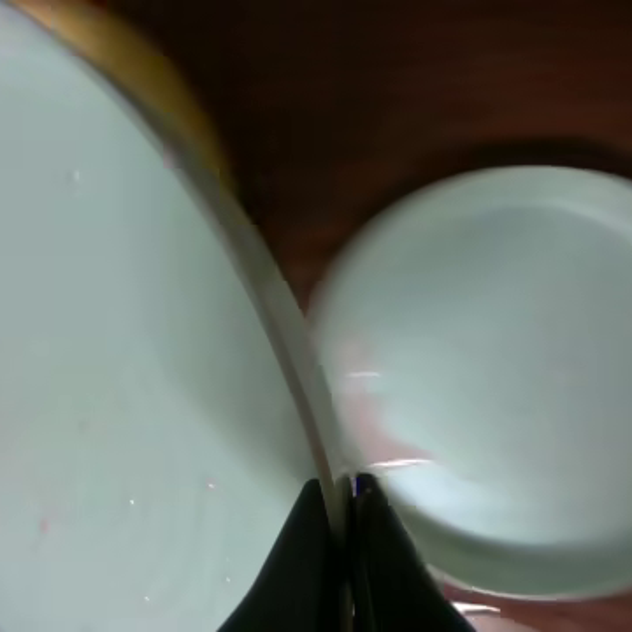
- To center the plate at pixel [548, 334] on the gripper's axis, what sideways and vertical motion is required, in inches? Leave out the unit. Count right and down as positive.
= +3.7, +1.5
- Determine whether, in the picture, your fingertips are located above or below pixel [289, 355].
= below
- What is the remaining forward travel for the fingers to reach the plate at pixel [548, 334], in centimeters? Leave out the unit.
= 14.7
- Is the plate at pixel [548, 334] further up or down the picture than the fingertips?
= up
